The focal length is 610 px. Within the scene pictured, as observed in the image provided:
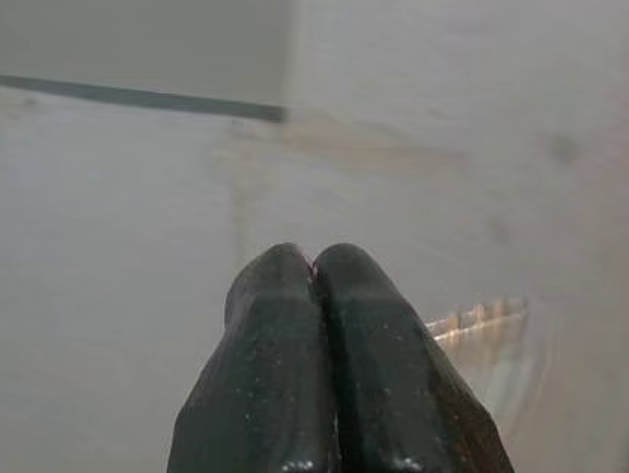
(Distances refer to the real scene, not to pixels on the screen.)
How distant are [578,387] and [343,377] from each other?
1.256 ft

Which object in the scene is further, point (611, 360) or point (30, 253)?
point (30, 253)

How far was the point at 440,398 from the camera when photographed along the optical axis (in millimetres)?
65

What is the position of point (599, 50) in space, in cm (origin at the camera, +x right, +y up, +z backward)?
(14.5, 9.5, -32.6)

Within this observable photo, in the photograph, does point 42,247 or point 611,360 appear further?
point 42,247

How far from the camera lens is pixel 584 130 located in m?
0.343

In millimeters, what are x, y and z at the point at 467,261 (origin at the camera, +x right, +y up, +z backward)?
(93, -16, -389)

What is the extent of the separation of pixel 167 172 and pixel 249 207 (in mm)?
62

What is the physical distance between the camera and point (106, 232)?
1.473 ft

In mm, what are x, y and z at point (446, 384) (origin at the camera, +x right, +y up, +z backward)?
(14, -16, -67)

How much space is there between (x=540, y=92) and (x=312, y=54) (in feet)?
0.419

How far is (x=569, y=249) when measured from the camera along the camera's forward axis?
1.217ft

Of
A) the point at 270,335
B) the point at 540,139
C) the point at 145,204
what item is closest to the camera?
the point at 270,335

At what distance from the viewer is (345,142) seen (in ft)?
1.235

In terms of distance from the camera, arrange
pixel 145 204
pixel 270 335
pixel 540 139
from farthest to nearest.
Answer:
pixel 145 204
pixel 540 139
pixel 270 335

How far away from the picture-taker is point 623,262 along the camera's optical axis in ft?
1.203

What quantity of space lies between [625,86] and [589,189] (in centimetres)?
5.7

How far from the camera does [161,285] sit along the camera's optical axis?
455 millimetres

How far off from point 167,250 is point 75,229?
7.9 cm

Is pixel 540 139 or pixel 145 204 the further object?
pixel 145 204

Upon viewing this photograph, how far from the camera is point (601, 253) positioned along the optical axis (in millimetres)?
368

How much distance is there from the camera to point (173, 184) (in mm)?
417

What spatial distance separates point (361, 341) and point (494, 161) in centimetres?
31.1
